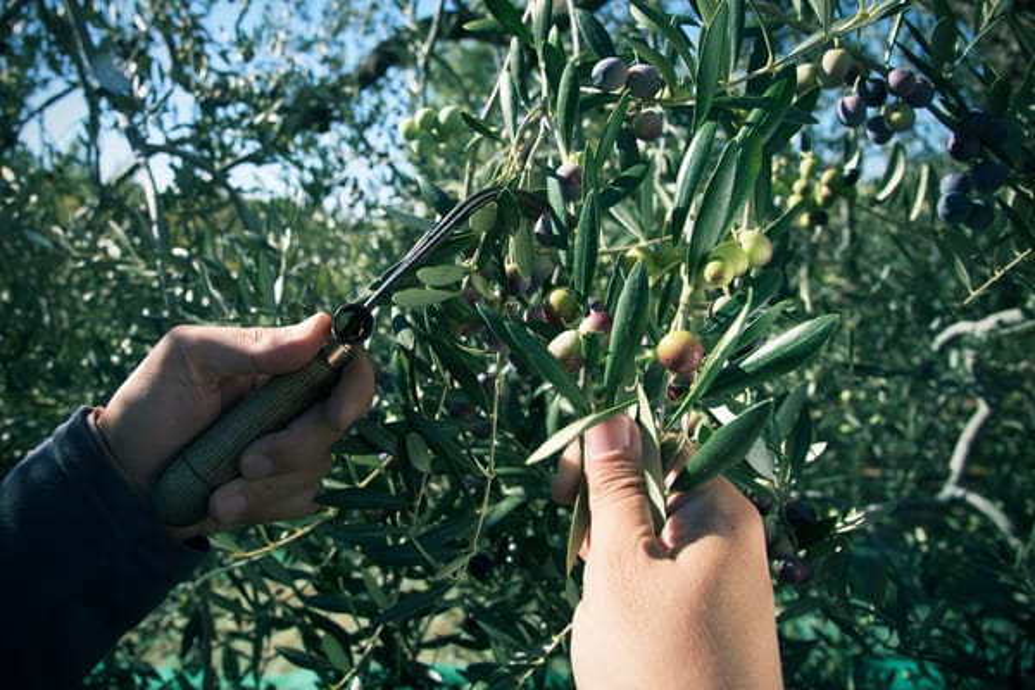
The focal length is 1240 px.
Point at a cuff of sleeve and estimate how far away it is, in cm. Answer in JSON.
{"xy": [123, 502], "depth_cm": 57.7}
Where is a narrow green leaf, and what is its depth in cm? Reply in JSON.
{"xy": [651, 459], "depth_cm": 43.3}
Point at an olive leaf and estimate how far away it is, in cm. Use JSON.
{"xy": [627, 332], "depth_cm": 44.3}
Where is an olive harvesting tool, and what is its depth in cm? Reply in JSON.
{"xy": [297, 383], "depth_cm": 52.4}
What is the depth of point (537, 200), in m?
0.524
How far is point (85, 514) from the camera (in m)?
0.577
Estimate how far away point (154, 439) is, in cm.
58.1
